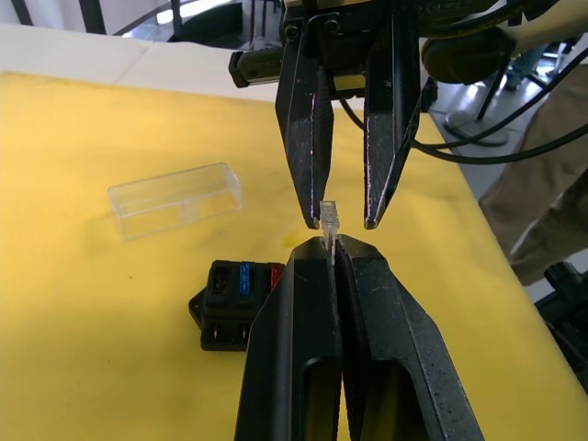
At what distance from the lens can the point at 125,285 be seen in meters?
0.230

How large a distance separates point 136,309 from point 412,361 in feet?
0.653

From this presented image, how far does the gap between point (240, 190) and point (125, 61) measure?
0.359 meters

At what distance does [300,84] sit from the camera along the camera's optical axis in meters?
0.119

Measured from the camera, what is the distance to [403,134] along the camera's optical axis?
0.344 ft

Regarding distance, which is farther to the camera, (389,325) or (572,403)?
(572,403)

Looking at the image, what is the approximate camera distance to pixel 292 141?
11.0cm

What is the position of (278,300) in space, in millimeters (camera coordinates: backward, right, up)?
(-71, -3, -16)

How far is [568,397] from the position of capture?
20.7 cm

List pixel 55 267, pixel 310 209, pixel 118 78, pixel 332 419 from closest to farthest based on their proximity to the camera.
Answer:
pixel 332 419
pixel 310 209
pixel 55 267
pixel 118 78

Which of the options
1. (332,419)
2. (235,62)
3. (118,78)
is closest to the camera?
(332,419)

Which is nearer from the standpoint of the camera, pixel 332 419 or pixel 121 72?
pixel 332 419

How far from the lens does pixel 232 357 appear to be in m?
0.203

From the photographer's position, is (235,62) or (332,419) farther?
(235,62)

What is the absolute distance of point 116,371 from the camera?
19.0 cm

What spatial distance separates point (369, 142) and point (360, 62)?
48 millimetres

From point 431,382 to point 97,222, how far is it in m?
0.266

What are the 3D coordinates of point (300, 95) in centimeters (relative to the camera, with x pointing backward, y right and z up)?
(-11.7, 0.2, 4.0)

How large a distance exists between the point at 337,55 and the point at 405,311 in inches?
4.15

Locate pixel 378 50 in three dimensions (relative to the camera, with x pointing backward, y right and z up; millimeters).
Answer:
(-119, 28, 56)

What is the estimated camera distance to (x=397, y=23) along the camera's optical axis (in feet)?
0.389

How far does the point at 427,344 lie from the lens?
0.062 meters

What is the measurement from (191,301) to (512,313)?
0.214 meters
